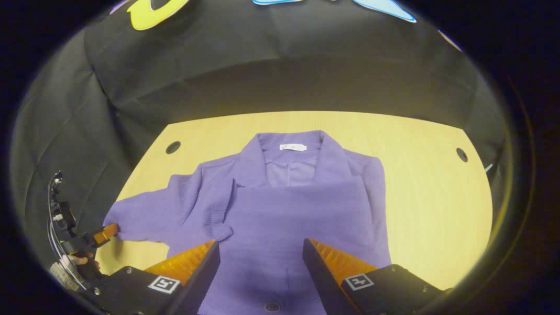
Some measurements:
distant one of pixel <154, 216>, the garment at <285, 225> ... pixel <154, 216>
distant one of pixel <184, 116>, pixel <204, 174> ... pixel <184, 116>
distant one of pixel <394, 232>, pixel <180, 165> ... pixel <180, 165>
distant one of pixel <349, 153>, pixel <360, 174> ... pixel <349, 153>
3D distance between pixel <184, 116> and the garment at <285, 225> ... 0.582 m
